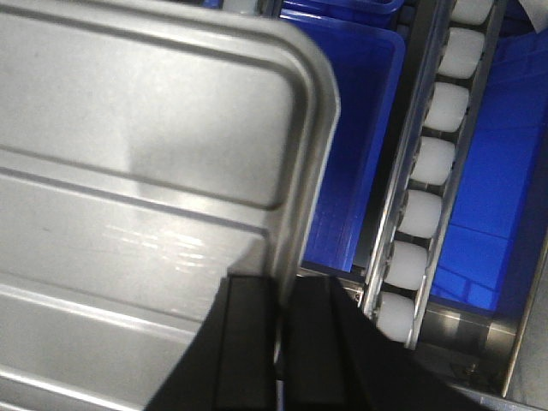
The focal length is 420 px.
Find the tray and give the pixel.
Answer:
(128, 145)

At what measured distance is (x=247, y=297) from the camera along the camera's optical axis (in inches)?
3.93

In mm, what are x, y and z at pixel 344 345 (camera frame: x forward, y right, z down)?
(81, 14, 29)

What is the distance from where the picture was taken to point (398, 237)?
27.4 cm

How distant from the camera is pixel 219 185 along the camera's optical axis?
0.392ft

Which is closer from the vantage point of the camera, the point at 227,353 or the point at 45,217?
the point at 227,353

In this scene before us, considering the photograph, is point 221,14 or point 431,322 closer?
point 221,14

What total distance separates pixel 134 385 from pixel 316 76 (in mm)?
114

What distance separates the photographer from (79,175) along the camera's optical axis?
0.125 meters

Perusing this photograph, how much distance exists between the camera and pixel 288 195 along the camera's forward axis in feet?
0.385

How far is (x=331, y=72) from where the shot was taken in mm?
104

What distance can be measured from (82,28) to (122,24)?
0.012m

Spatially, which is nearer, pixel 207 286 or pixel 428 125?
pixel 207 286

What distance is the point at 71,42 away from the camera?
115 mm

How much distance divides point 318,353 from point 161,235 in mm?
63

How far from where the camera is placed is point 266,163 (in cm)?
11.7

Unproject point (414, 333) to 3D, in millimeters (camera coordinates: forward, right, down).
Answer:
(269, 89, 90)

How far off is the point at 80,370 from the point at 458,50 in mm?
271
